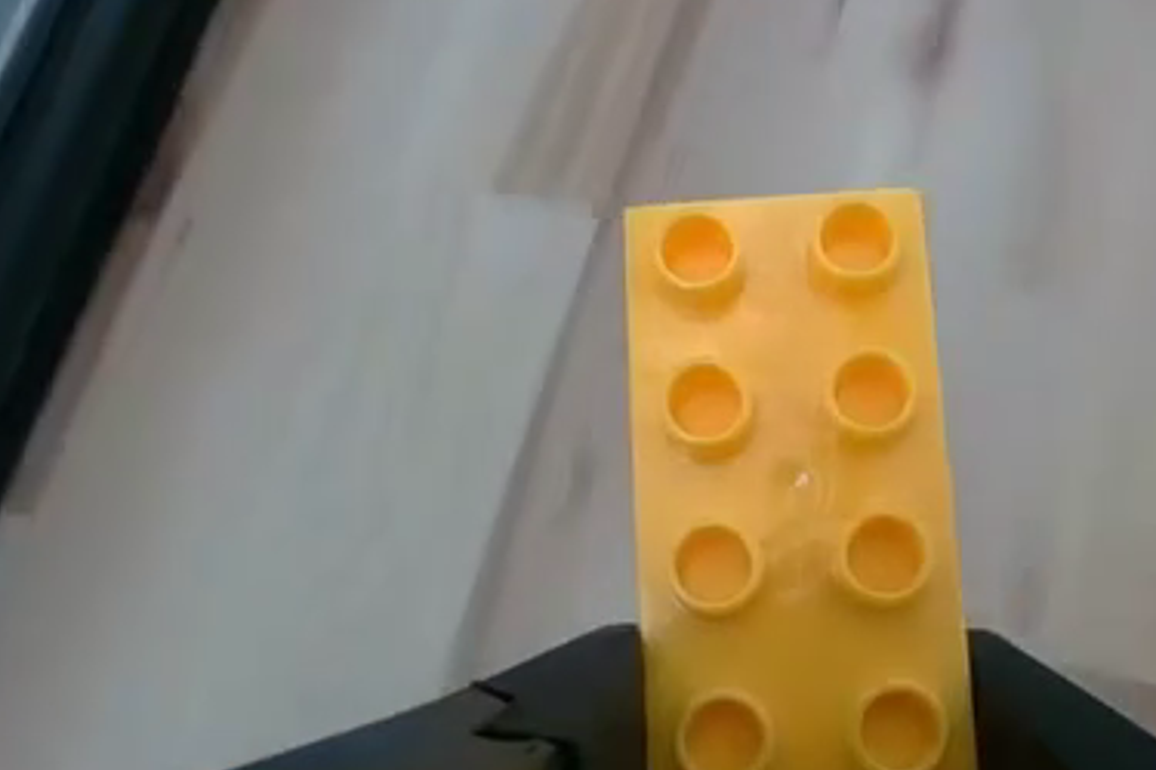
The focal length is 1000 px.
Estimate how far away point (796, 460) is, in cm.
9.7
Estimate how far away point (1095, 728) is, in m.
0.08
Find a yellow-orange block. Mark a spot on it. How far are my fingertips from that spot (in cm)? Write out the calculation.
Where the fingertips would meet: pixel (793, 686), depth ~ 11.0 cm
Yellow-orange block: pixel (781, 488), depth ~ 9.6 cm
Forward = object depth - fingertip depth = 9.6 - 11.0 = -1.4 cm
Right of the fingertips ~ -0.2 cm
Down from the fingertips ~ -2.1 cm
Straight-line distance = sqrt(forward**2 + right**2 + down**2) = sqrt((-1.4)**2 + (-0.2)**2 + (-2.1)**2) = 2.5 cm
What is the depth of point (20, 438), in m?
0.19
